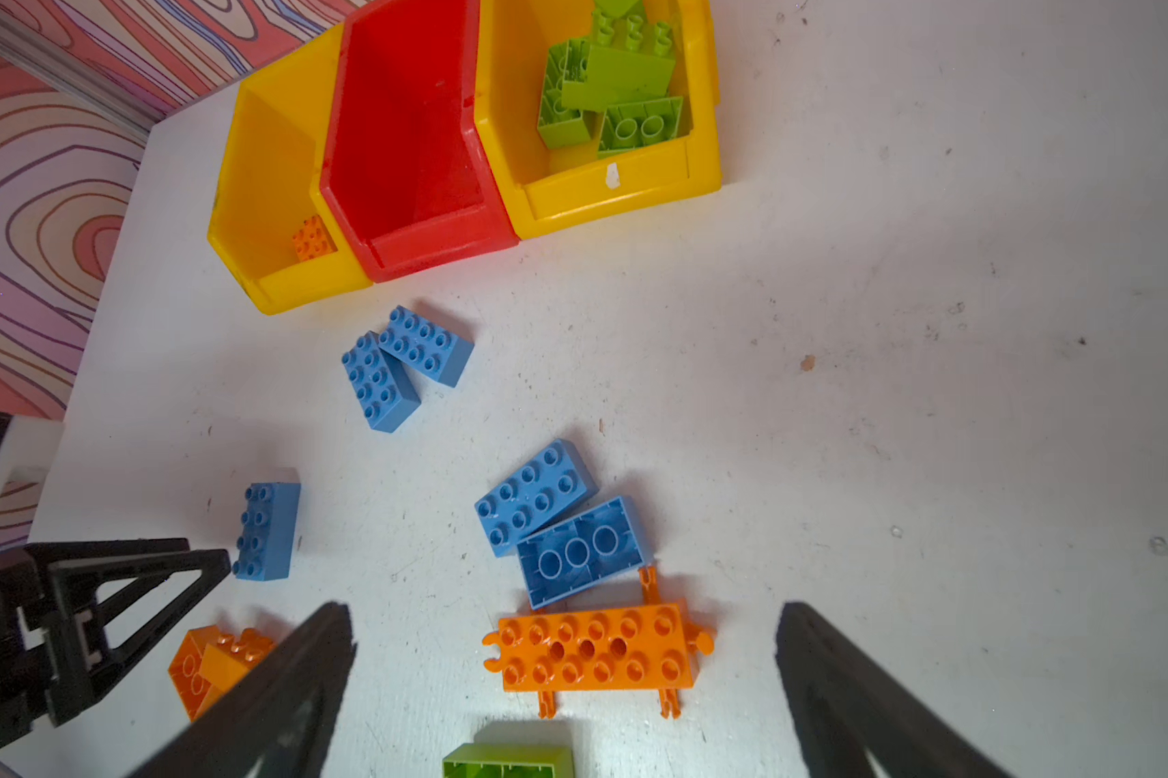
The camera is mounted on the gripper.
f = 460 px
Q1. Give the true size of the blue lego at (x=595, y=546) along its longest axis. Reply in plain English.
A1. It's 6.8 centimetres long.

